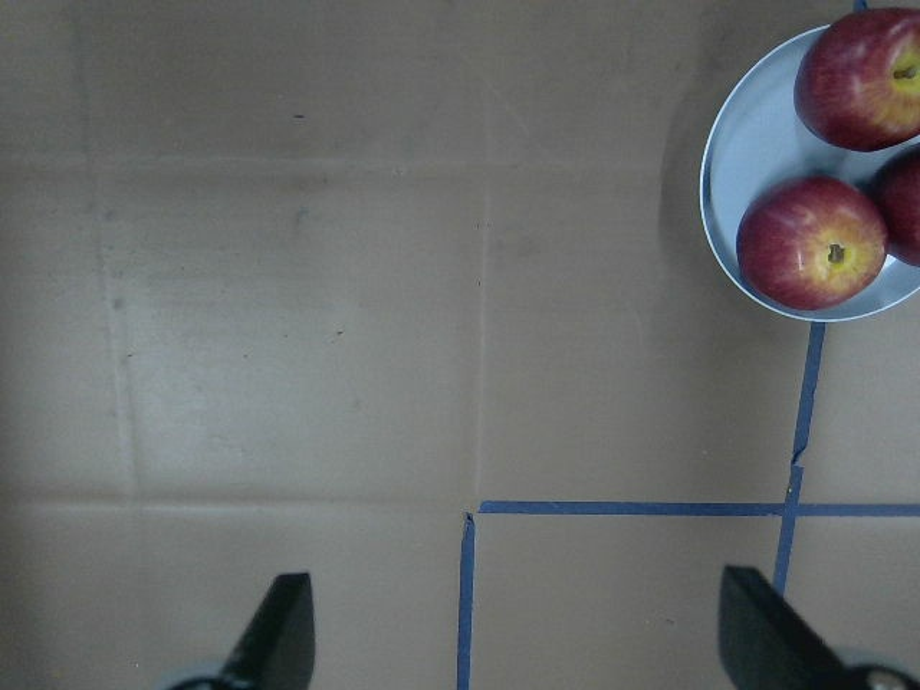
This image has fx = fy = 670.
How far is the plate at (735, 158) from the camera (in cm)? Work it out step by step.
Actual size ≈ 11.1 cm
Edges: (700, 173), (876, 173)
Size in pixels = 876 - 700 = 176 px
Depth = focal length * actual size / size in pixels = 670 * 11.1 / 176 = 42.3 cm
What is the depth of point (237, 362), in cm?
45.7
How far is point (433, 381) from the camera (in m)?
0.462
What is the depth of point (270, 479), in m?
0.477
